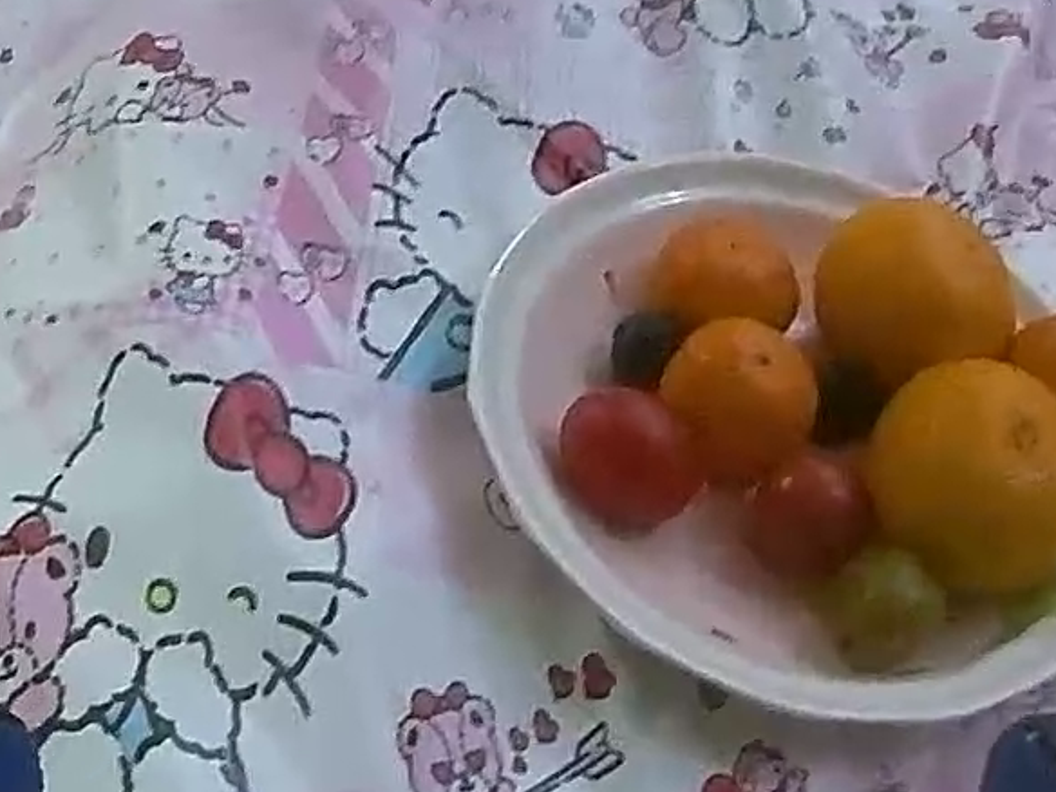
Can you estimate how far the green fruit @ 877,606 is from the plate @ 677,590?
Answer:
5.1 cm.
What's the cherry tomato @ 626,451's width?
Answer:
3.3 cm.
